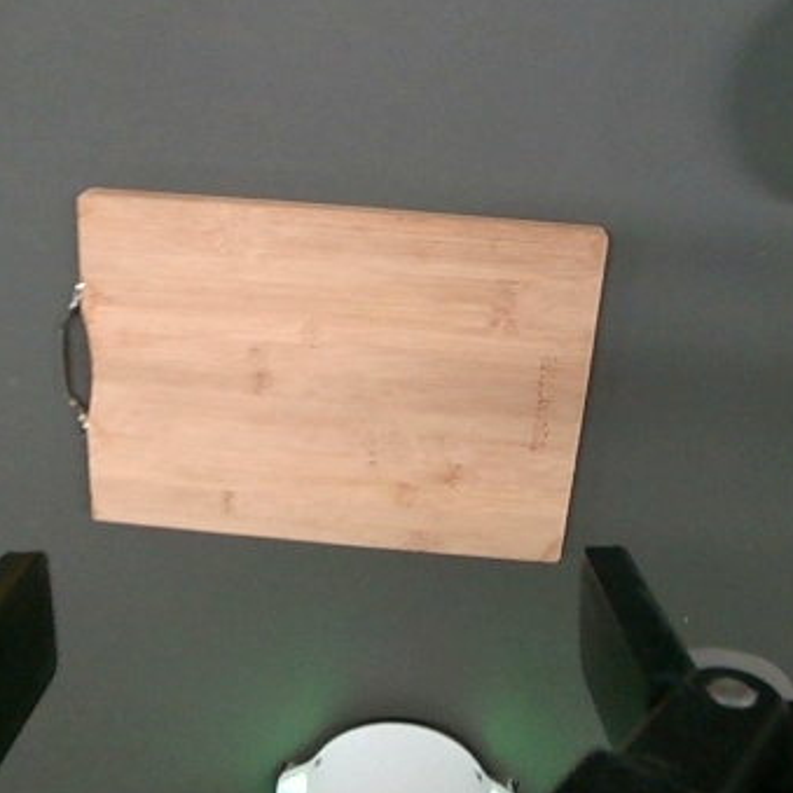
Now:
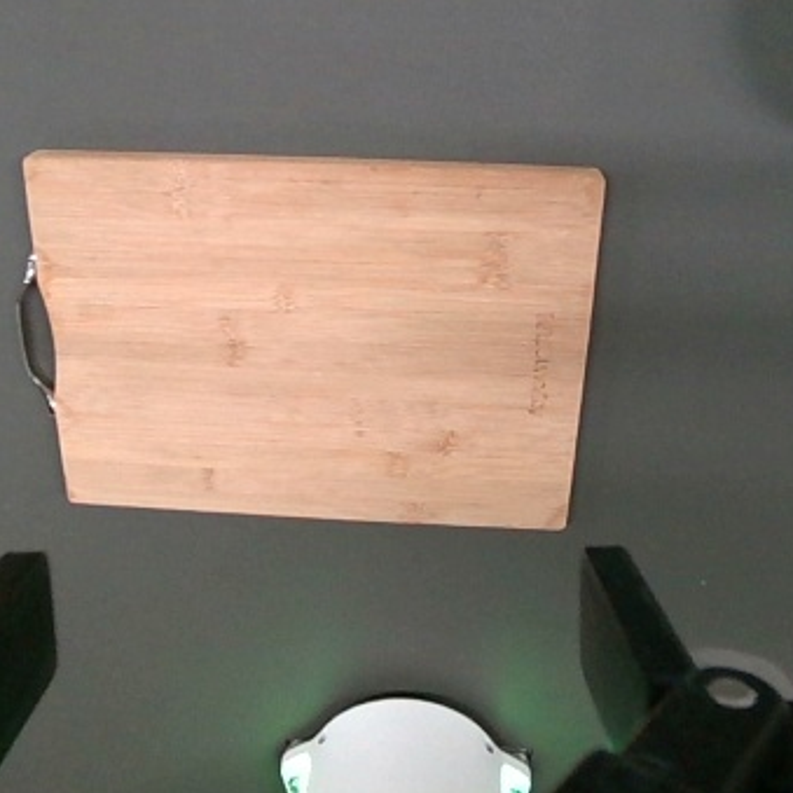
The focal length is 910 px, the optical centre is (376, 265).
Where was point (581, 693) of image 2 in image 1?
[568, 724]
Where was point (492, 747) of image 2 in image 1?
[481, 774]
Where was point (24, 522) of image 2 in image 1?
[45, 537]
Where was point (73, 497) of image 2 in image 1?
[97, 514]
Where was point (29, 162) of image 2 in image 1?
[83, 199]
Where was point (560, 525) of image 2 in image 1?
[555, 557]
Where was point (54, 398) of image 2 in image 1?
[88, 419]
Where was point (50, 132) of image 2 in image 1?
[103, 172]
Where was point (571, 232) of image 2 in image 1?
[576, 284]
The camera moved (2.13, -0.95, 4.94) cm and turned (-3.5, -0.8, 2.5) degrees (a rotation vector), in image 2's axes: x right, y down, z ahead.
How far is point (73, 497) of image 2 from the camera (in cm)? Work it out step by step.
In image 1: (97, 514)
Lens distortion: small
Without the rotation = (97, 514) rotated by (3.5, 0.8, -2.5) degrees = (125, 466)
Shift in x = 125 − 73 = 52 px
Pixels from centre = 125 − 376 = -251 px
Depth = (focal length × move right − pixels from centre × move ahead) ÷ shift = (910 × 2.13 − (-251) × 4.94) ÷ 52 = (1938.3 − (-1239.94)) ÷ 52 = 3178.24 ÷ 52 = 61.1 cm
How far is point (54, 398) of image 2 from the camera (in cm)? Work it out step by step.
In image 1: (88, 419)
Lens distortion: small
Without the rotation = (88, 419) rotated by (3.5, 0.8, -2.5) degrees = (110, 374)
Shift in x = 110 − 54 = 56 px
Pixels from centre = 110 − 376 = -266 px
Depth = (focal length × move right − pixels from centre × move ahead) ÷ shift = (910 × 2.13 − (-266) × 4.94) ÷ 56 = (1938.3 − (-1314.04)) ÷ 56 = 3252.34 ÷ 56 = 58.1 cm
